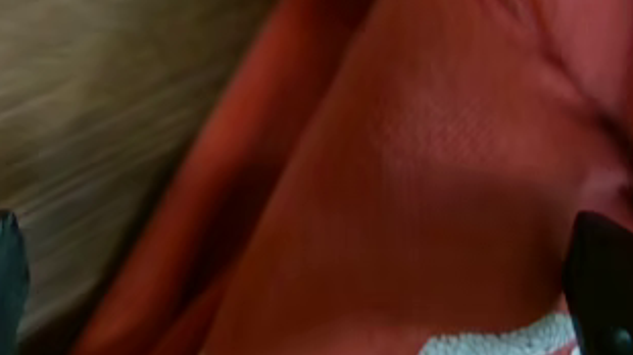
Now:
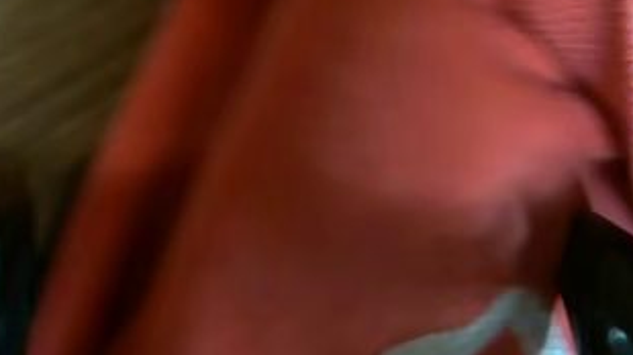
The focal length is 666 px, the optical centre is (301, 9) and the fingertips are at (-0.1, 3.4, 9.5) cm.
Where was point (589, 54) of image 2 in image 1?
[617, 96]
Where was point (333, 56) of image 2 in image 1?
[402, 76]
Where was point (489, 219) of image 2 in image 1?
[523, 228]
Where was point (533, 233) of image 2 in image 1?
[559, 241]
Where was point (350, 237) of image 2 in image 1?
[400, 226]
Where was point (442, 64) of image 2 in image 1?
[490, 90]
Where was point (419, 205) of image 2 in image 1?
[466, 208]
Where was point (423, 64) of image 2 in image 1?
[475, 89]
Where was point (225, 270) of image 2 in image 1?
[292, 245]
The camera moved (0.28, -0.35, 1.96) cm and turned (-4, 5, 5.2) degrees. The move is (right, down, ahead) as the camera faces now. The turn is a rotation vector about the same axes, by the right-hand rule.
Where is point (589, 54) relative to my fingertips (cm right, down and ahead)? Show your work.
Match in image 1: (617, 96)
Lens distortion: small
Corrected for the turn = (617, 96) rotated by (4, -5, -5.2) degrees = (551, 22)
Parallax in x = 551 - 589 = -38 px
Pixels from centre = 551 - 301 = 250 px
Depth = (focal length · move right - pixels from centre · move ahead) / parallax = (666 · 0.28 - 250 · 1.96) / (-38) = (186.48 - 490) / (-38) = -303.52 / (-38) = 8.0 cm
Right of the camera = (x - centre x) · depth / focal length = (589 - 301) · 8.0 / 666 = 3.5 cm
Down from the camera = (y - centre y) · depth / focal length = (54 - 9) · 8.0 / 666 = 0.5 cm
From the fingertips = (right, down, depth) - fingertips = (3.5, 0.5, 8.0) - (-0.1, 3.4, 9.5) = (3.6, -2.9, -1.5) cm
Between the fingers? no
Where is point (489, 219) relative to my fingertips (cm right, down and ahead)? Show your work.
Match in image 1: (523, 228)
Lens distortion: small
Corrected for the turn = (523, 228) rotated by (4, -5, -5.2) degrees = (472, 155)
Parallax in y = 155 - 219 = -64 px
Pixels from centre = 155 - 9 = 146 px
Depth = (focal length · move down - pixels from centre · move ahead) / parallax = (666 · (-0.35) - 146 · 1.96) / (-64) = (-233.1 - 286.16) / (-64) = -519.26 / (-64) = 8.1 cm
Right of the camera = (x - centre x) · depth / focal length = (489 - 301) · 8.1 / 666 = 2.3 cm
Down from the camera = (y - centre y) · depth / focal length = (219 - 9) · 8.1 / 666 = 2.6 cm
From the fingertips = (right, down, depth) - fingertips = (2.3, 2.6, 8.1) - (-0.1, 3.4, 9.5) = (2.4, -0.8, -1.4) cm
Between the fingers? maybe
